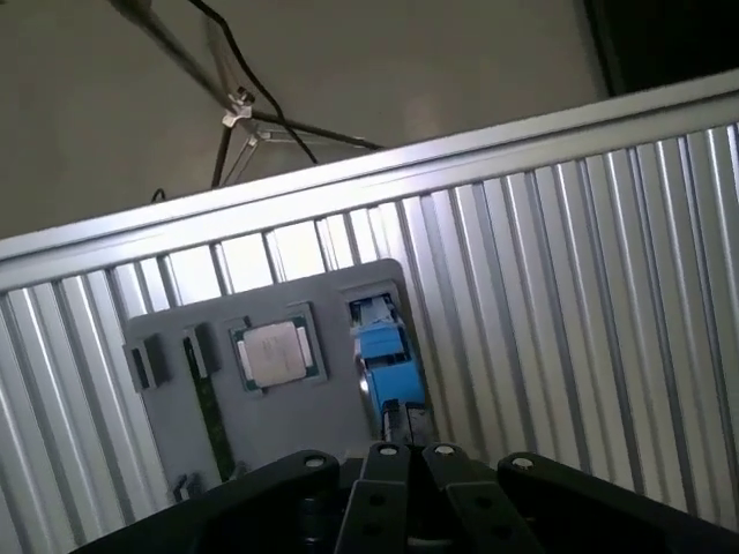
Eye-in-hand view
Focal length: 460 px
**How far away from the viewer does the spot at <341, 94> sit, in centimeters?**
Estimated at 113.2 cm.

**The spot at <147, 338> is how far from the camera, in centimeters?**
Maybe 31.2 cm.

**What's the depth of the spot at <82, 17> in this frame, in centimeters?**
Around 111.1 cm.

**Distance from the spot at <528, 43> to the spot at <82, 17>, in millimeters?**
Best guess: 1106 mm.

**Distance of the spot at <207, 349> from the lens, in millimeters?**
Roughly 319 mm.

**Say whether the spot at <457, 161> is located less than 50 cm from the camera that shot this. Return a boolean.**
true

